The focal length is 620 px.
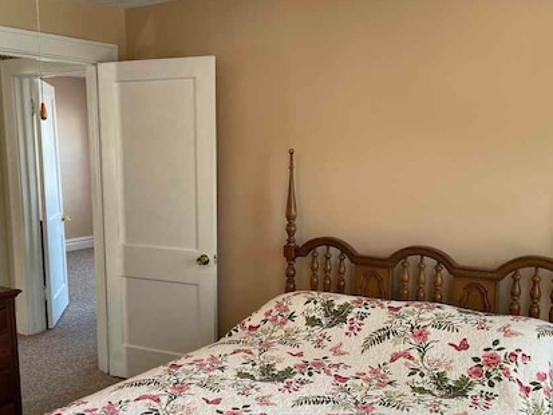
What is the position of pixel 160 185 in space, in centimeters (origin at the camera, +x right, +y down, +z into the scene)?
(-69, -13, 359)

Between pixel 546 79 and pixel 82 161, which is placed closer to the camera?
pixel 546 79

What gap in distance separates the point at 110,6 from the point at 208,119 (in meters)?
1.03

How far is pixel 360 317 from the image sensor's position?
269 cm

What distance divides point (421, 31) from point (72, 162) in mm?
6223

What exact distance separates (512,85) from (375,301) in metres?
1.11

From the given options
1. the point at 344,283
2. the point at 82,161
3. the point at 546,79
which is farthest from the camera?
the point at 82,161

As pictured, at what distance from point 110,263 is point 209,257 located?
74 centimetres

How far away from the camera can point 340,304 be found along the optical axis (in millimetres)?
2786

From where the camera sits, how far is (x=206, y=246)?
3.49 m

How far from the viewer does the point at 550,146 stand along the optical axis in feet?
8.87

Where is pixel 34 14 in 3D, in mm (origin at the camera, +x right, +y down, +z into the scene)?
(-1313, -1047, 3301)

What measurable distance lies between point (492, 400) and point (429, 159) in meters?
1.19

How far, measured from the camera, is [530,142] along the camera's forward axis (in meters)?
2.74

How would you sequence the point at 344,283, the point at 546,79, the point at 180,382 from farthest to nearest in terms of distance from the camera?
the point at 344,283 → the point at 546,79 → the point at 180,382

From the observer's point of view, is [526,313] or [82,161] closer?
[526,313]

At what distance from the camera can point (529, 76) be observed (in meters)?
2.73

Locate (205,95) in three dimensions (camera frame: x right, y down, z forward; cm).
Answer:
(-39, -61, 340)

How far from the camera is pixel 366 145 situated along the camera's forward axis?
123 inches

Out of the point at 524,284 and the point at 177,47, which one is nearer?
the point at 524,284

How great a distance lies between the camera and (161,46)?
376cm

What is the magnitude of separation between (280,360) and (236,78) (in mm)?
1686

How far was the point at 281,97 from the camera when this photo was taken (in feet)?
11.0
